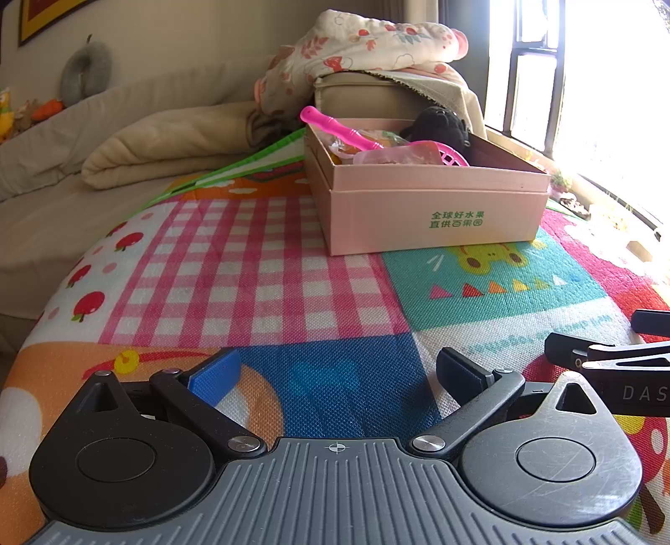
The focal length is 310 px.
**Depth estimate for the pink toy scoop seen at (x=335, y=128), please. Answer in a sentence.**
Along the camera's viewing axis, the pink toy scoop seen at (x=335, y=128) is 23.5 cm out.

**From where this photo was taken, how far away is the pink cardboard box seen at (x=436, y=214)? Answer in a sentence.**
Looking through the camera, the pink cardboard box seen at (x=436, y=214) is about 22.1 cm away.

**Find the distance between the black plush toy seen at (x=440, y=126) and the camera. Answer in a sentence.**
Seen from the camera, the black plush toy seen at (x=440, y=126) lies at a depth of 30.7 cm.

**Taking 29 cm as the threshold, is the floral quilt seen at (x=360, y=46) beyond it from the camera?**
yes

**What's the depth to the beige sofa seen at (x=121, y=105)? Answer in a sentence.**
Along the camera's viewing axis, the beige sofa seen at (x=121, y=105) is 78.6 cm out.

